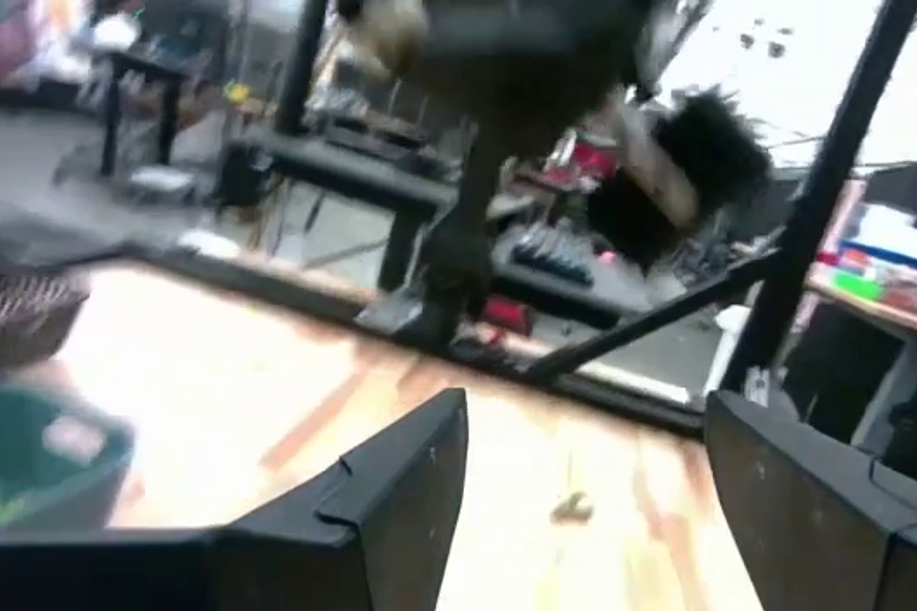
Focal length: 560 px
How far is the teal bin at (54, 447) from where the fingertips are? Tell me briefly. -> From the end effector fingertips to the teal bin at (54, 447) it is 32.4 cm.
